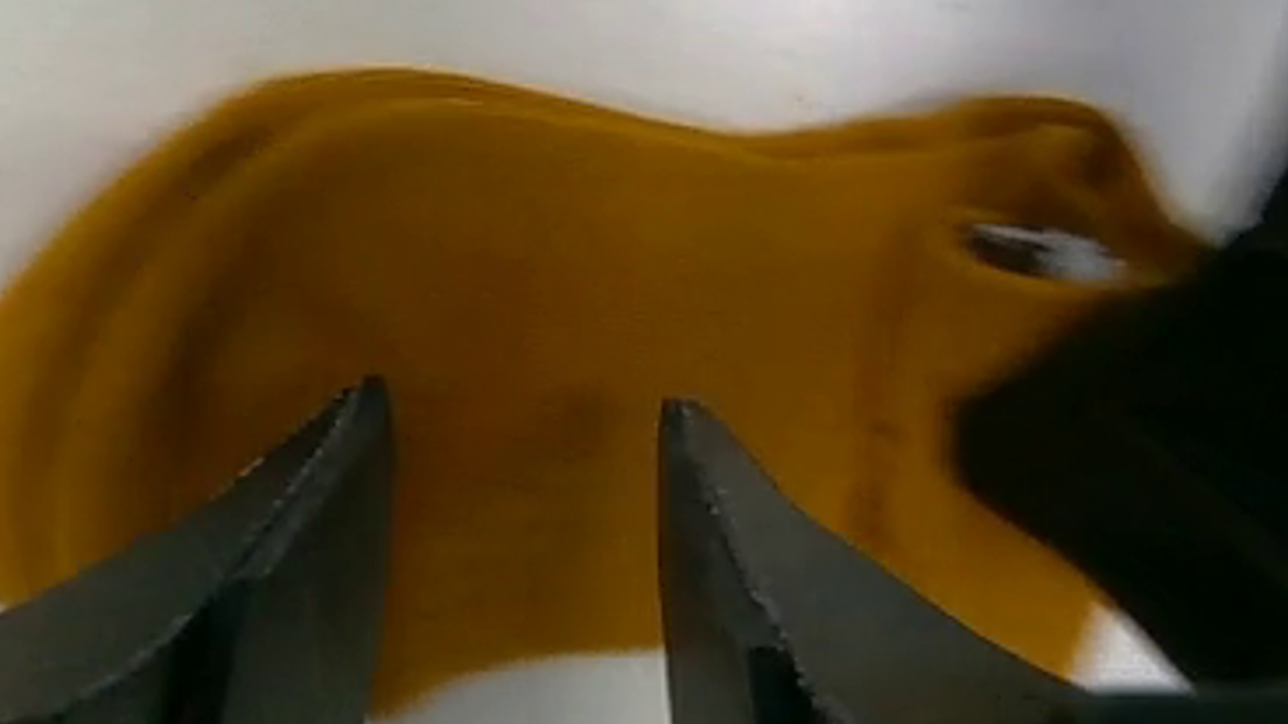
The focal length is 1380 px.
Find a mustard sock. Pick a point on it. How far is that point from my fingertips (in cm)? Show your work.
Where the fingertips would meet: at (521, 424), depth ~ 14.9 cm
Mustard sock: at (547, 267), depth ~ 18.7 cm
Ahead = object depth - fingertip depth = 18.7 - 14.9 = 3.8 cm
Right of the fingertips ~ 0.2 cm
Down from the fingertips ~ -1.7 cm
Total distance = sqrt(ahead**2 + right**2 + down**2) = sqrt(3.8**2 + 0.2**2 + (-1.7)**2) = 4.2 cm
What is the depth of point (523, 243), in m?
0.185
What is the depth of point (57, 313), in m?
0.159
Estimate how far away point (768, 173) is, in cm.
20.1
